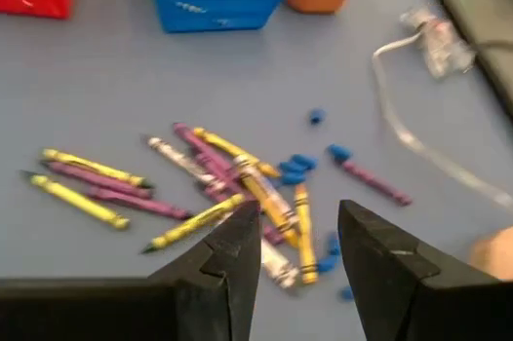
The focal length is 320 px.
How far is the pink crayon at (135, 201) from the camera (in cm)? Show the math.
Physical size ≈ 8.3 cm
Endpoints: (90, 190), (191, 216)
Size in the image = √((191 - 90)² + (216 - 190)²) = 104 px
Distance = focal length · physical size / size in the image = 320 · 8.3 / 104 = 25.5 cm
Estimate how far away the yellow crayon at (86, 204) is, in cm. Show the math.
Physical size ≈ 9.6 cm
Endpoints: (24, 171), (127, 226)
Size in the image = √((127 - 24)² + (226 - 171)²) = 117 px
Distance = focal length · physical size / size in the image = 320 · 9.6 / 117 = 26.3 cm
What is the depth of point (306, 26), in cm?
43.7
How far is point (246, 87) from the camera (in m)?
0.356
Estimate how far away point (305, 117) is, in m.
0.356
